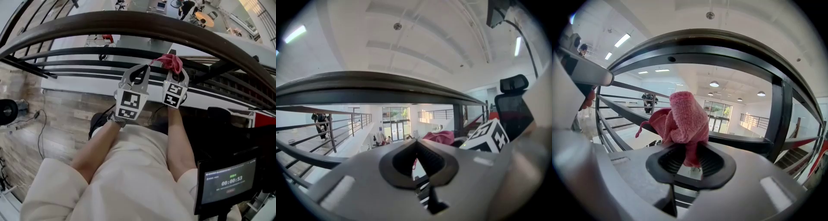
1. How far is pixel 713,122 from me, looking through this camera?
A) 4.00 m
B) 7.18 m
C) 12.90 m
B)
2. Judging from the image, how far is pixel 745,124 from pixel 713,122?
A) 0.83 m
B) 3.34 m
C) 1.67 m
B)
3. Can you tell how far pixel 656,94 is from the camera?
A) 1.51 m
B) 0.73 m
A)
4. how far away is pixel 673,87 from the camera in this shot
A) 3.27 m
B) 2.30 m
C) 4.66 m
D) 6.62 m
C)
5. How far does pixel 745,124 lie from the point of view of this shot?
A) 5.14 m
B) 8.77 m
A)
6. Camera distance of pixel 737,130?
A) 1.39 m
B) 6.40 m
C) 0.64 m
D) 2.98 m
B)
